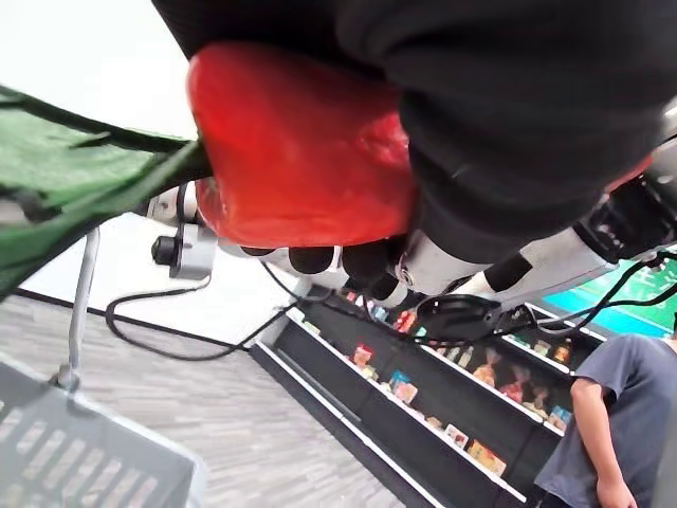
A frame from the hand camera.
depth at the spot at pixel [398, 249]	11.9 centimeters
the spot at pixel [456, 248] range from camera	8.0 centimeters
camera-to-person at [613, 422] distance	100.2 centimeters
the carrot at [297, 147] observed depth	7.8 centimeters
depth to the spot at pixel [299, 165]	8.0 centimeters
